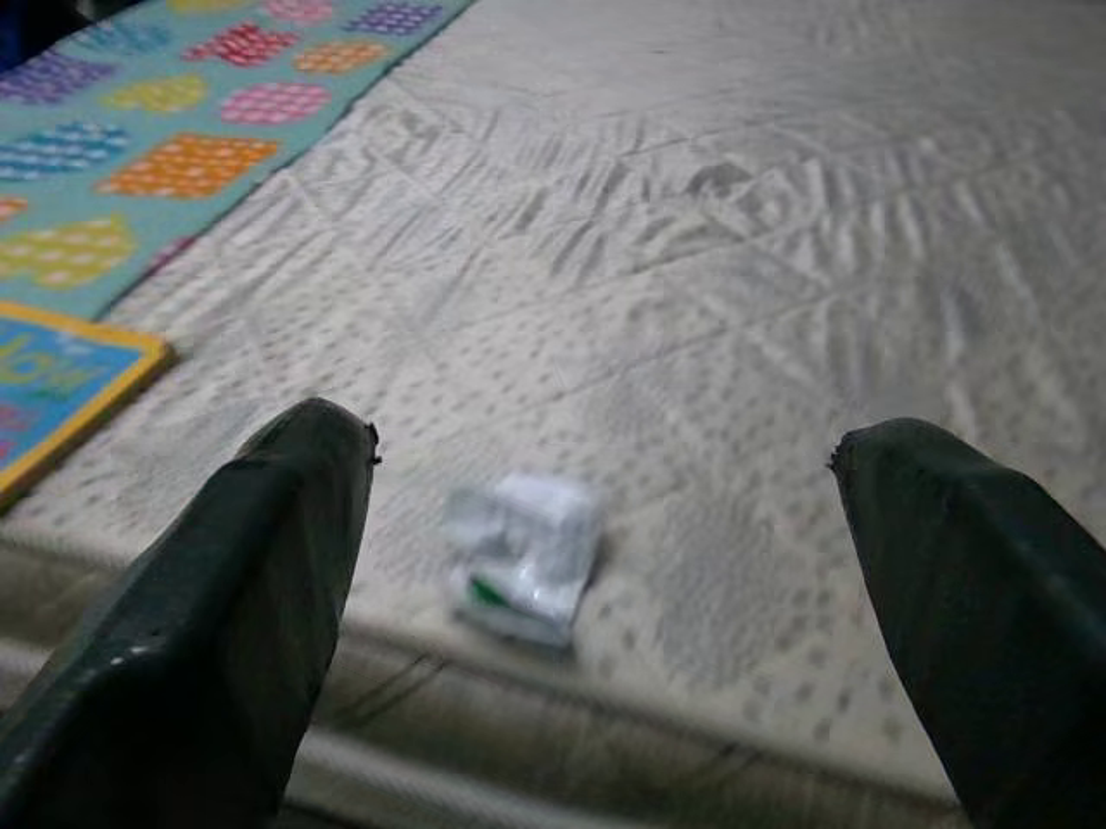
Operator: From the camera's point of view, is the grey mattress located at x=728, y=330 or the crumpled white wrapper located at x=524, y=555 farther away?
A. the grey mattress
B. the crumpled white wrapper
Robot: A
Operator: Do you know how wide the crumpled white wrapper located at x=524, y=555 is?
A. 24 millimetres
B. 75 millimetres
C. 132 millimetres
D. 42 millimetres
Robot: B
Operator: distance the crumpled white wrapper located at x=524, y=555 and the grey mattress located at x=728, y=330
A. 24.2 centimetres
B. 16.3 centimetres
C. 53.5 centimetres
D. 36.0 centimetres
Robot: A
